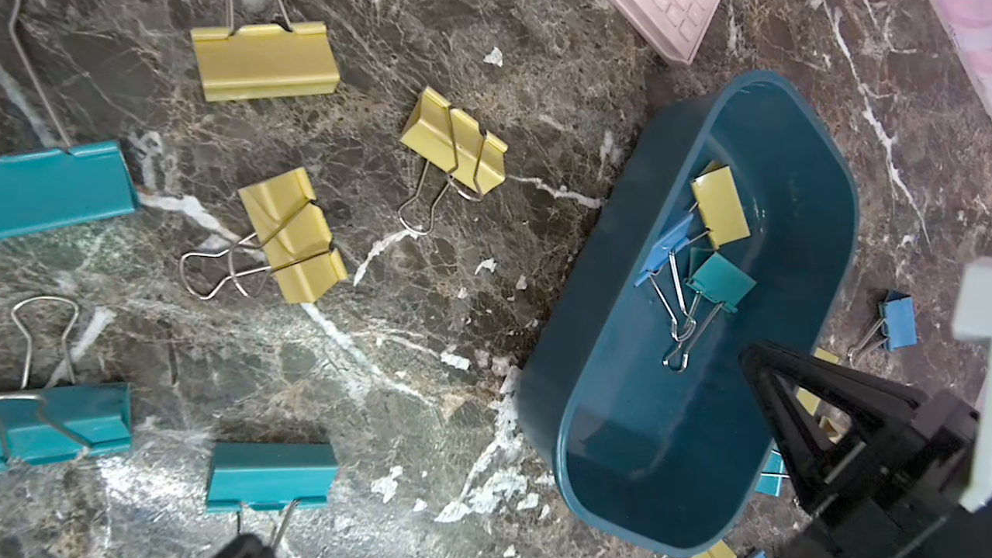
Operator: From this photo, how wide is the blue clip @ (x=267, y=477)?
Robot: 1.2 in.
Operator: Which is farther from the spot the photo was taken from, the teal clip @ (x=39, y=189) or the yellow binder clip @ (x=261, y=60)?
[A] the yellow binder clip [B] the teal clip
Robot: A
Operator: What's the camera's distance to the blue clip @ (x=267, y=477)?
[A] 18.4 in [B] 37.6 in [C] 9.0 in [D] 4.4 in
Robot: C
